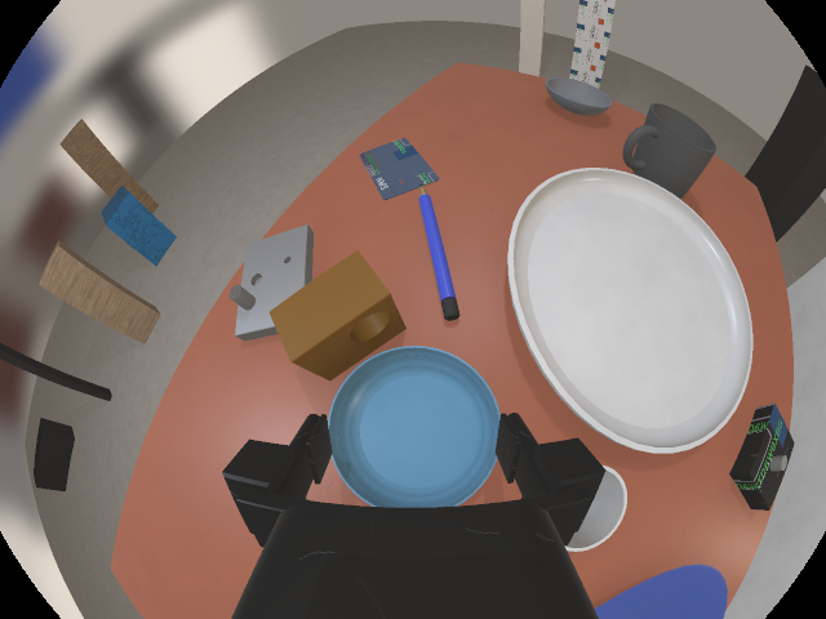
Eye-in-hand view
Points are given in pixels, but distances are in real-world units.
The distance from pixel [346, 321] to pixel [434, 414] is 7.2 centimeters.
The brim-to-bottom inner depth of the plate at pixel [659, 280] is 1.7 centimeters.
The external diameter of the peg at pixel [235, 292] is 1.2 centimeters.
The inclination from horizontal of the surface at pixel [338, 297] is 0 degrees.
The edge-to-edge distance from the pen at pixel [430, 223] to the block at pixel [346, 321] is 2.5 centimeters.
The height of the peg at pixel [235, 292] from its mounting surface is 1.9 centimeters.
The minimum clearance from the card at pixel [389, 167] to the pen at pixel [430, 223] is 0.4 centimeters.
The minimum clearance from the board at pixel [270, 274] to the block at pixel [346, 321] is 0.7 centimeters.
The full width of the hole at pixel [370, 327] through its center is 2.5 centimeters.
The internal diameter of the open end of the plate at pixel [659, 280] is 22.4 centimeters.
